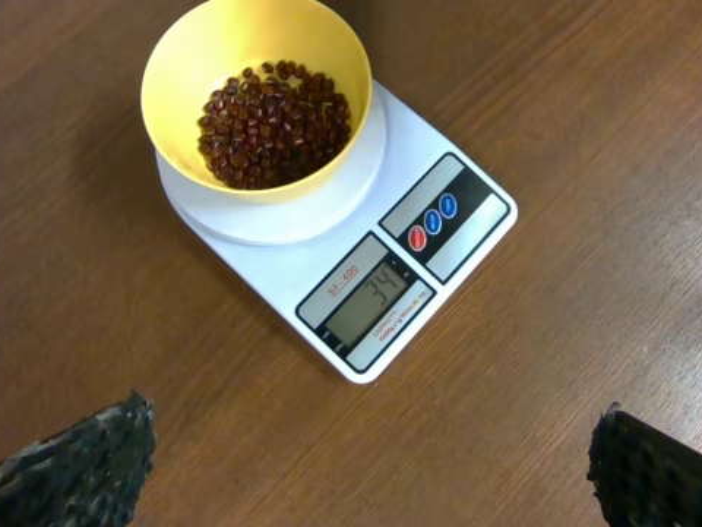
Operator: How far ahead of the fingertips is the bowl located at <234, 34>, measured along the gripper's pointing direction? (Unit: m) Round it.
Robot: 0.24 m
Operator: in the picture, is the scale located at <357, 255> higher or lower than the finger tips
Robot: higher
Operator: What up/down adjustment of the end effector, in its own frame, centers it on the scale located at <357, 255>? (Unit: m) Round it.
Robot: down 0.05 m
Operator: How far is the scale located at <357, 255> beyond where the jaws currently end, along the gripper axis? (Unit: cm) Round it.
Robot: 19 cm
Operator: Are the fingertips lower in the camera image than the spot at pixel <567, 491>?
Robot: no
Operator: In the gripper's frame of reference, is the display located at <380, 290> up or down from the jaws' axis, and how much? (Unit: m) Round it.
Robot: down 0.07 m
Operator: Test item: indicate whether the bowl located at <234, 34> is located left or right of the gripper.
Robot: left
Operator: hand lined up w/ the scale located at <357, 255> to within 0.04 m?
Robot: no
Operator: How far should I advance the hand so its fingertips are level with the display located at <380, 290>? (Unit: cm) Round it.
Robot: 18 cm
